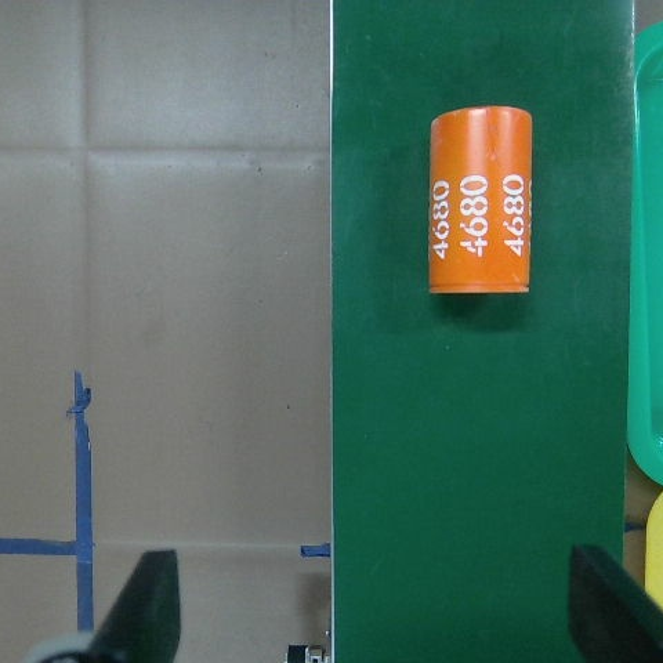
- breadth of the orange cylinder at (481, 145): 0.044m
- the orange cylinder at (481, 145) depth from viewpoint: 0.275m
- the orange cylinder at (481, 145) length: 0.080m
